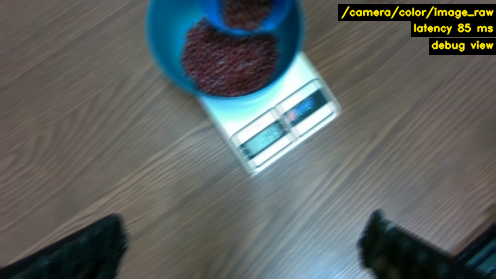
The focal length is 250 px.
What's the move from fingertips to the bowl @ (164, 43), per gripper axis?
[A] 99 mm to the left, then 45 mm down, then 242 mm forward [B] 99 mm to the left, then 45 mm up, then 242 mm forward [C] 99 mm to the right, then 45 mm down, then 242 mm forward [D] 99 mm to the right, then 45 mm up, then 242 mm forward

B

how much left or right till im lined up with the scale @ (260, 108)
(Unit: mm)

15 mm to the right

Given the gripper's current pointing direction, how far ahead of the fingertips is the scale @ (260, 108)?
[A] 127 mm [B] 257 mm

B

